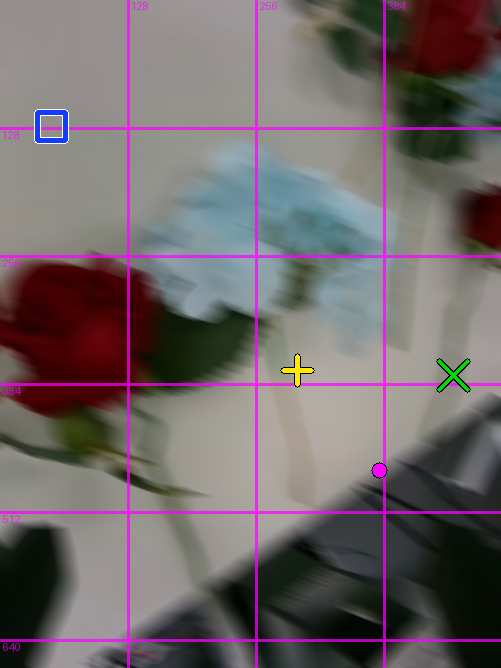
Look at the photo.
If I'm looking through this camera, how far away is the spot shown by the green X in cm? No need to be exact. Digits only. 51
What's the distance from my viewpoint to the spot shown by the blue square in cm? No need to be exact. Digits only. 23
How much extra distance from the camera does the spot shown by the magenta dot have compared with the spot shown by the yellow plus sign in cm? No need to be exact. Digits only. 10
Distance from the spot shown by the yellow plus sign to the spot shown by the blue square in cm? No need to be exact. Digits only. 25
